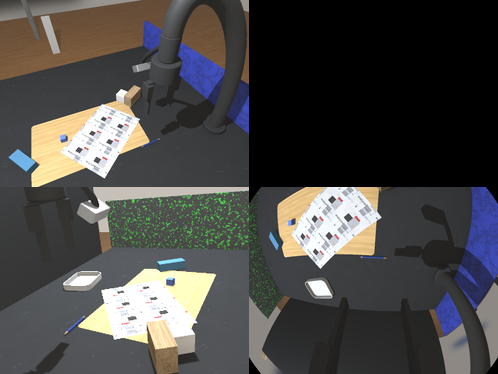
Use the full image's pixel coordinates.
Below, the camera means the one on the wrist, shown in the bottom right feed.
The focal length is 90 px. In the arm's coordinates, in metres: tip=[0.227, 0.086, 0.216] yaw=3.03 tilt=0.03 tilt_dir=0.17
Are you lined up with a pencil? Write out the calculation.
Pencil: pixel (373, 257)
Where the gripper would land: (376, 254)
Offset right in the picture ≈ -0.011 m
Offset up in the picture ≈ -0.007 m
Picture right, in the arm's axes = (cos(yaw), sin(yaw)) = (cos(3.03), sin(3.03)) = (-0.994, 0.111)
Picture up, in the arm's axes = (-sin(yaw), cos(yaw)) = (-0.111, -0.994)
Move = offset right · picture right + offset up · picture up = -0.011 · (-0.994, 0.111) + (-0.007) · (-0.111, -0.994) = (0.012, 0.006) m
Target = tip + move = (0.227, 0.086) + (0.012, 0.006) = (0.239, 0.092) m
Distance to move = √(0.012² + 0.006²) = 0.013 m
Lined up (within 0.02 m)? 0.013 < 0.02, so yes
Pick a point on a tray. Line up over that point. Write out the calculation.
Tray: pixel (319, 288)
Where the gripper would land: (376, 254)
Offset right in the picture ≈ -0.273 m
Offset up in the picture ≈ -0.160 m
Picture right, in the arm's axes = (cos(yaw), sin(yaw)) = (cos(3.03), sin(3.03)) = (-0.994, 0.111)
Picture up, in the arm's axes = (-sin(yaw), cos(yaw)) = (-0.111, -0.994)
Move = offset right · picture right + offset up · picture up = -0.273 · (-0.994, 0.111) + (-0.160) · (-0.111, -0.994) = (0.289, 0.129) m
Target = tip + move = (0.227, 0.086) + (0.289, 0.129) = (0.516, 0.215) m
Distance to move = √(0.289² + 0.129²) = 0.316 m
Lined up before the move (within 0.02 m)? 0.316 ≥ 0.02, so no
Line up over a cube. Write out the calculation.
Cube: pixel (291, 222)
Where the gripper would land: (376, 254)
Offset right in the picture ≈ -0.316 m
Offset up in the picture ≈ 0.162 m
Picture right, in the arm's axes = (cos(yaw), sin(yaw)) = (cos(3.03), sin(3.03)) = (-0.994, 0.111)
Picture up, in the arm's axes = (-sin(yaw), cos(yaw)) = (-0.111, -0.994)
Move = offset right · picture right + offset up · picture up = -0.316 · (-0.994, 0.111) + 0.162 · (-0.111, -0.994) = (0.296, -0.196) m
Target = tip + move = (0.227, 0.086) + (0.296, -0.196) = (0.523, -0.110) m
Distance to move = √(0.296² + (-0.196)²) = 0.355 m
Lined up before the move (within 0.02 m)? 0.355 ≥ 0.02, so no
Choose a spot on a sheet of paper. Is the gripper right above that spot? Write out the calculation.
Sheet of paper: pixel (333, 222)
Where the gripper would land: (376, 254)
Offset right in the picture ≈ -0.139 m
Offset up in the picture ≈ 0.115 m
Picture right, in the arm's axes = (cos(yaw), sin(yaw)) = (cos(3.03), sin(3.03)) = (-0.994, 0.111)
Picture up, in the arm's axes = (-sin(yaw), cos(yaw)) = (-0.111, -0.994)
Move = offset right · picture right + offset up · picture up = -0.139 · (-0.994, 0.111) + 0.115 · (-0.111, -0.994) = (0.125, -0.130) m
Target = tip + move = (0.227, 0.086) + (0.125, -0.130) = (0.352, -0.044) m
Distance to move = √(0.125² + (-0.130)²) = 0.180 m
Lined up (within 0.02 m)? 0.180 ≥ 0.02, so no
